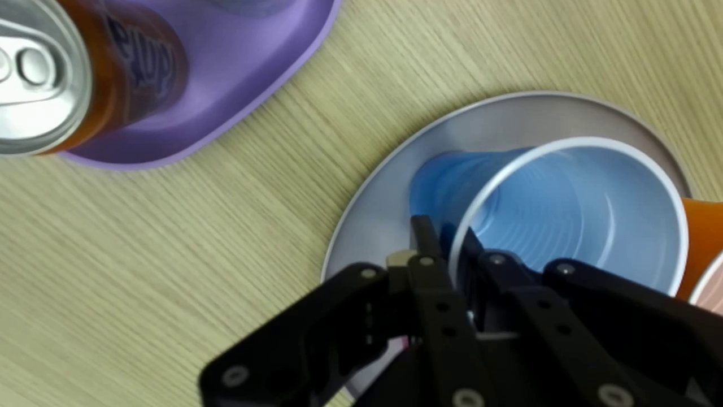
[request] distance from camera to the spot at 680,245 in millimeters? Answer in JSON.
[reply] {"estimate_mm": 150}
[request] Which is closest to the camera between the orange cup located at 703,223 and the counter located at 226,255? Answer in JSON.
[reply] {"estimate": "orange cup"}
[request] Give me the depth of the blue cup located at 553,198. I need it in millimeters. Answer in JSON.
[reply] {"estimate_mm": 211}
[request] What's the range from the camera to the gray plate located at 367,232 in millimeters? Answer in JSON.
[reply] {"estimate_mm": 256}
[request] From this vantage point, how far off is the purple tray located at 237,63 in millimeters? Answer in JSON.
[reply] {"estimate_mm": 222}
